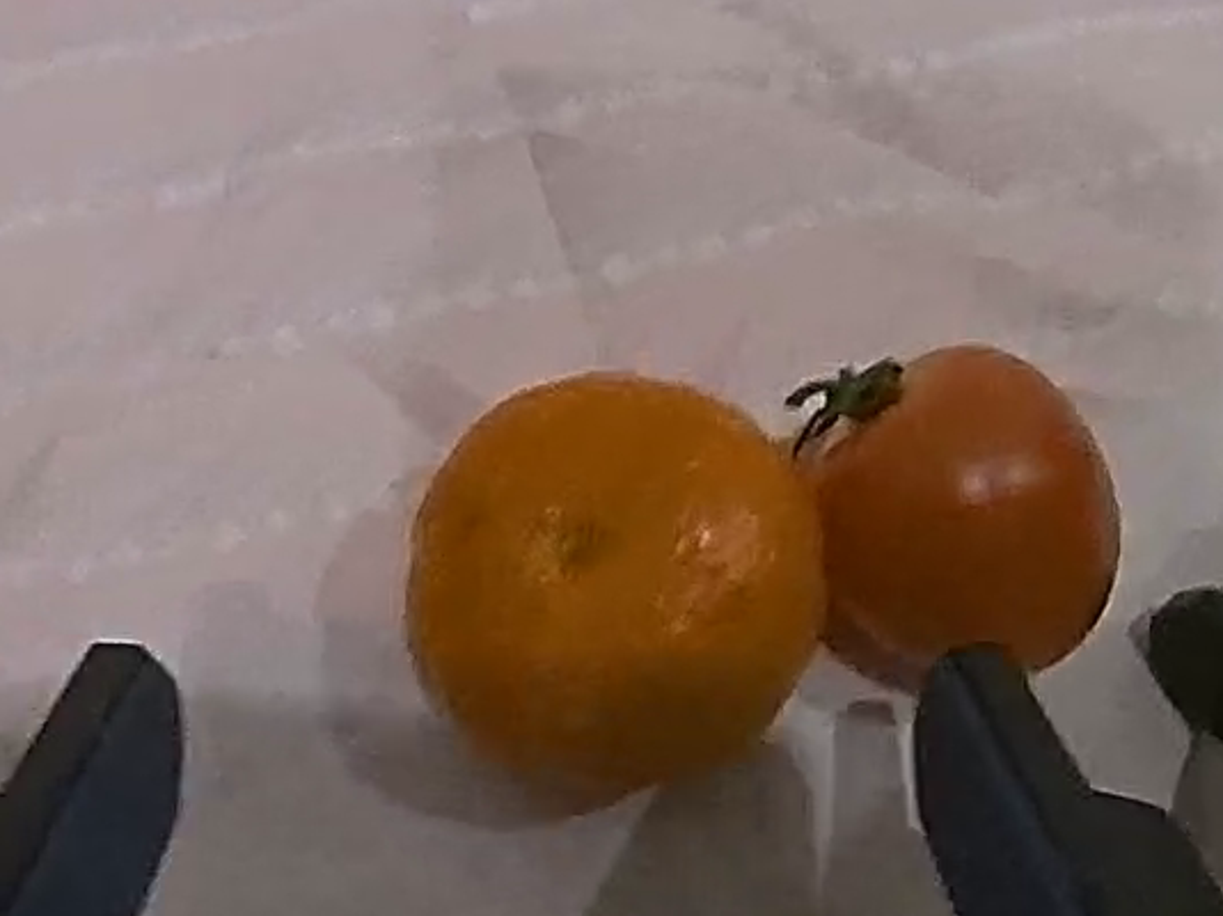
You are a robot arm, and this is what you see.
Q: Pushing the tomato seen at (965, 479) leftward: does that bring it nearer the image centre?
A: Yes
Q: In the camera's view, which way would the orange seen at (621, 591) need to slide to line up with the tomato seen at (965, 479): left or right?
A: Right
